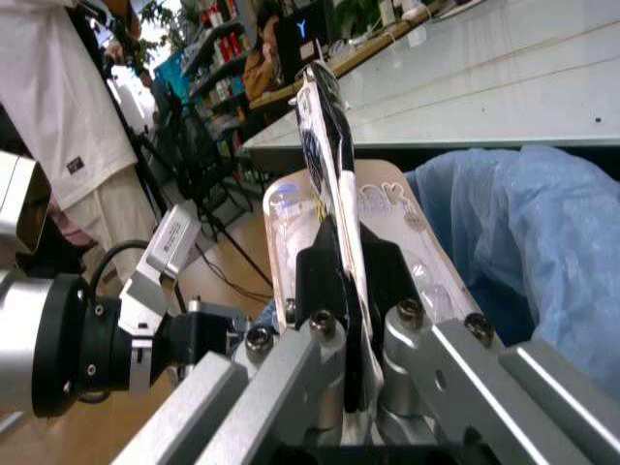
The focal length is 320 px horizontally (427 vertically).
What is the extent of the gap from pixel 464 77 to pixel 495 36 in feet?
0.39

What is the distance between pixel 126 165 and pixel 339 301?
1.21 meters

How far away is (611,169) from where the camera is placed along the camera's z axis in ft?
0.57

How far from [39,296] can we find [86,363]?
0.04 meters

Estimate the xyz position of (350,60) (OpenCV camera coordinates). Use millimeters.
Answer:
(183, -545, 1330)

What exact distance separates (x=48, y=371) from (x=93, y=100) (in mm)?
1104

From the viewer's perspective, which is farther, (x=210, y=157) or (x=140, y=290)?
(x=210, y=157)

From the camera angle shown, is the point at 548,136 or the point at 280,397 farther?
the point at 548,136

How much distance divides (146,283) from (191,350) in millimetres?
50

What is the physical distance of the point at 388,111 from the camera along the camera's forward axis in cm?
39.1

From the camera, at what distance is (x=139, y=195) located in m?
1.17

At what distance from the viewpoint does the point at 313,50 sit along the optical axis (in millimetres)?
1764

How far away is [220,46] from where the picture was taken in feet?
8.92

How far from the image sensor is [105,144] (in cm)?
106.4

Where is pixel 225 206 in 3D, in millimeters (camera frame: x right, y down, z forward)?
(-856, -196, 3280)

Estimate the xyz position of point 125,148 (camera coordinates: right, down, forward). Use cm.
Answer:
(-64.6, -22.1, 110.7)

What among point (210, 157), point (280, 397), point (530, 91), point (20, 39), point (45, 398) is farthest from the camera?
point (210, 157)

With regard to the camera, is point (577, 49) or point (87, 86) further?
point (87, 86)

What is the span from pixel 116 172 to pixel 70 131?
16.1 cm

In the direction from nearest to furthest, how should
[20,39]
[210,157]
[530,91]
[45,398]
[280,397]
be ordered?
[280,397] < [45,398] < [530,91] < [20,39] < [210,157]

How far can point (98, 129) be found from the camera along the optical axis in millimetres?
1053

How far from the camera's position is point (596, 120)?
0.18 metres

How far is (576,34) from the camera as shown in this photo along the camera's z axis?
0.29 metres
